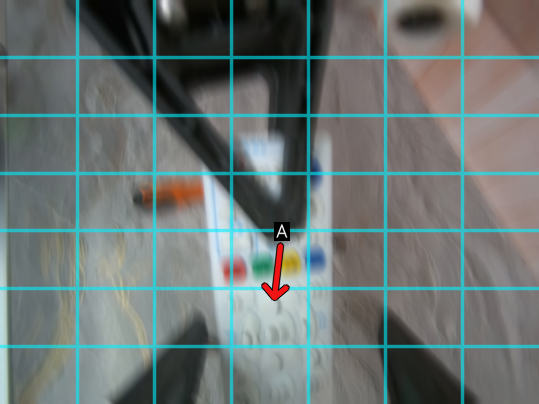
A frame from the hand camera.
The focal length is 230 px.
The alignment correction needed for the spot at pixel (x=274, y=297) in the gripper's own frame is 0.005 m to the left and 0.014 m up.
